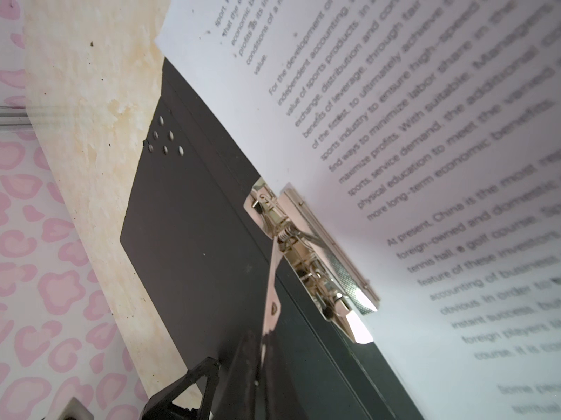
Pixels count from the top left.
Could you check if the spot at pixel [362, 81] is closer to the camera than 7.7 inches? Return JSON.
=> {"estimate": true}
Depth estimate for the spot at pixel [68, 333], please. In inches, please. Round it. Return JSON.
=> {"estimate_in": 18}
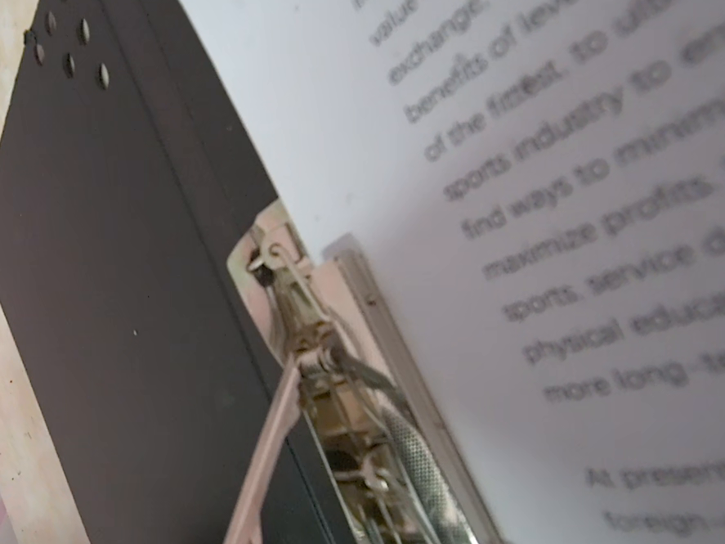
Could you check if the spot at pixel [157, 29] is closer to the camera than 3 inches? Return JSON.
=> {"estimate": false}
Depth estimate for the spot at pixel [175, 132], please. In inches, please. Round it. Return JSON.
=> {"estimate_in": 5}
